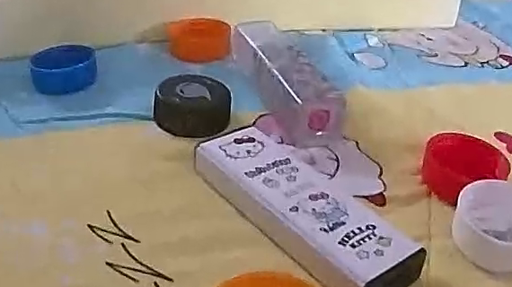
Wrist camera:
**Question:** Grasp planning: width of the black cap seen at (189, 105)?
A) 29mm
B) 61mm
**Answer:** A)

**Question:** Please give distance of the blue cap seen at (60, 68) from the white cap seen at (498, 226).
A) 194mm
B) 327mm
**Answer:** A)

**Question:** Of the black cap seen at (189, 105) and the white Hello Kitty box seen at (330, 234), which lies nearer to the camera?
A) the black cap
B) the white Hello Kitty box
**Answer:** B)

